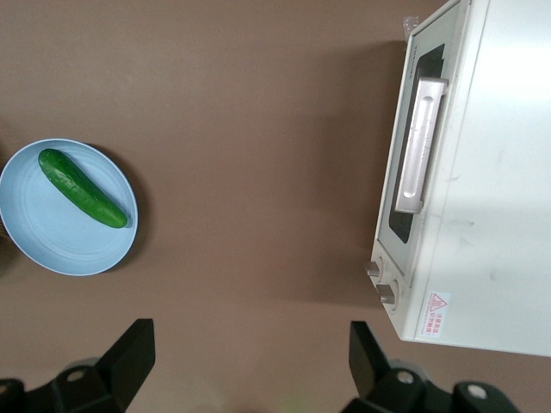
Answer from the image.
fingertips to the oven near (x=509, y=171), forward component along the gripper's pointing direction only? Answer: Approx. 16.6 cm.
For alignment with the oven near (x=509, y=171), how should the TCP move sideways and vertically in the tool frame? Answer: Right: 22.6 cm, up: 6.6 cm.
Measure how far the handle near (x=419, y=146) is from the gripper's fingertips. Answer: Approx. 25.3 cm.
